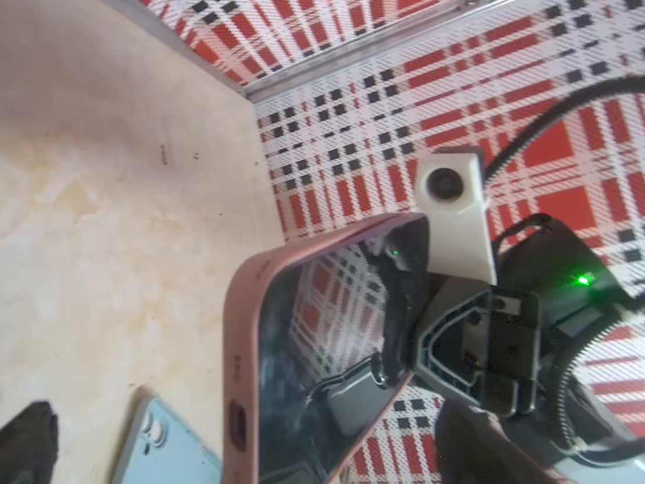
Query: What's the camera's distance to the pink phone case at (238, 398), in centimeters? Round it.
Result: Approximately 10 cm.
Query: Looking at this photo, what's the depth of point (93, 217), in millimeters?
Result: Approximately 282 mm.
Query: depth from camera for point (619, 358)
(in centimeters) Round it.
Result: Approximately 76 cm.
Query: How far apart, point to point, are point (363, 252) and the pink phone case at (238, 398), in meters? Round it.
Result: Approximately 0.08 m.
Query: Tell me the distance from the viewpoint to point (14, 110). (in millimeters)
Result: Approximately 226 mm.
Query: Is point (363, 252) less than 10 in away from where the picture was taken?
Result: Yes.
